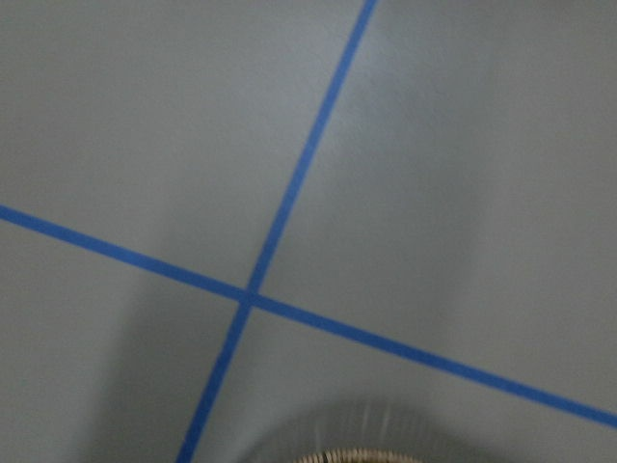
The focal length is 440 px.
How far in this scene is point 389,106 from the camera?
0.378 meters

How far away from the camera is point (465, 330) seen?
344mm

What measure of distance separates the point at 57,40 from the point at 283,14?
19.2 cm

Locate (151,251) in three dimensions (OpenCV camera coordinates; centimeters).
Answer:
(-12.0, 1.6, 34.0)

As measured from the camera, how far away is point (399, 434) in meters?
0.326

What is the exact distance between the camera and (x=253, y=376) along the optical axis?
1.073 ft

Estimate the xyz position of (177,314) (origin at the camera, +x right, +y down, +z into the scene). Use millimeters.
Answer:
(-98, 64, 332)

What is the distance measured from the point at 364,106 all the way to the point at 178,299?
0.715 ft

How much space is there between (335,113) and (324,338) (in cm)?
18.4

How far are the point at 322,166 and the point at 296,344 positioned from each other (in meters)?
0.143

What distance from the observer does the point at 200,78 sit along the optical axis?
0.372m

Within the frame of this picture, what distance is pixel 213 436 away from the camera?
0.317 m

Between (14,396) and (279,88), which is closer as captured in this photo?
(14,396)

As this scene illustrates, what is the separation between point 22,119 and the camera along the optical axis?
35.4cm

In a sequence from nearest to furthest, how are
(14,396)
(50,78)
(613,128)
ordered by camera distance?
(14,396) < (50,78) < (613,128)

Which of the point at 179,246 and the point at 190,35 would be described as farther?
the point at 190,35

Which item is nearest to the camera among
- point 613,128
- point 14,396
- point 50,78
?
point 14,396

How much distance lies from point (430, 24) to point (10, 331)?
16.62 inches

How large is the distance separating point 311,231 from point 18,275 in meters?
0.222

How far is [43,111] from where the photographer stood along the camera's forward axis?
0.357 metres

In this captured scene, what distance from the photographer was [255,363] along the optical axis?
0.329 metres

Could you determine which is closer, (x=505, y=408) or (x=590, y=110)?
(x=505, y=408)

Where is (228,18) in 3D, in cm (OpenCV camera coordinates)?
(-6.9, -18.3, 38.5)
